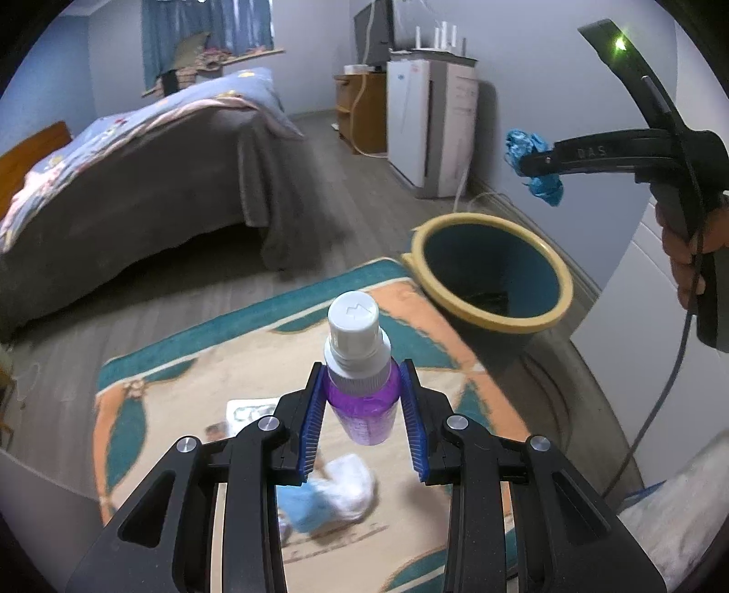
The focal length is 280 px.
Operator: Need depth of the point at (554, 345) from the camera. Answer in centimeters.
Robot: 57.6 centimeters
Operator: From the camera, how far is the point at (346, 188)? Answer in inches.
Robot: 45.3 inches
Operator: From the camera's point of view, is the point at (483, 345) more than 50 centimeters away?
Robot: no
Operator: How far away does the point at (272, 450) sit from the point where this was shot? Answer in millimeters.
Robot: 66 millimeters
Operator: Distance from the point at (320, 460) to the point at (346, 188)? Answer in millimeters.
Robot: 1116 millimeters
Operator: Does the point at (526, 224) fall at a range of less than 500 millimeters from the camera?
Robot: no
